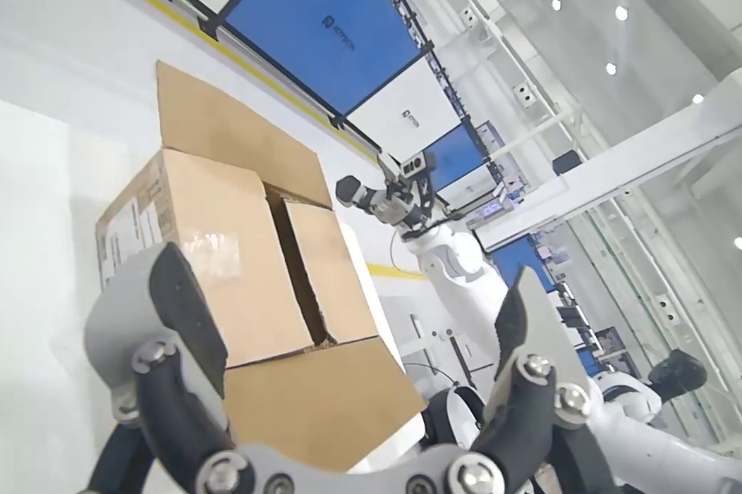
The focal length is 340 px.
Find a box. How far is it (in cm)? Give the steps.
Position in the image: (314, 386)
Opposite edges: (155, 156), (392, 433)
Apparent span = sqrt((392 - 155)^2 + (433 - 156)^2) = 365 px
True span ≈ 40.5 cm
Depth = focal length * true span / apparent span = 340 * 40.5 / 365 = 37.7 cm
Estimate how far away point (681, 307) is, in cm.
530.3
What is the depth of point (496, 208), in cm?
638.0
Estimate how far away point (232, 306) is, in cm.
32.1
